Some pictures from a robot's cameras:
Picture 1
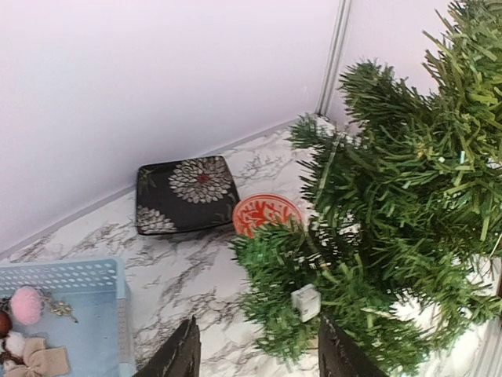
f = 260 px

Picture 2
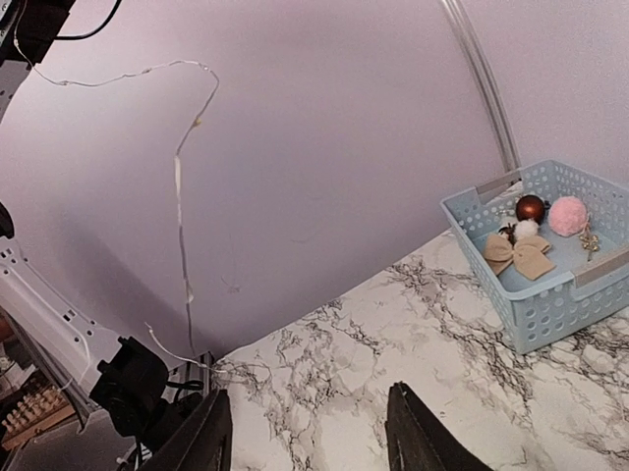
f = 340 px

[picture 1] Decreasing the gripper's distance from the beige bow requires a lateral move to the left.
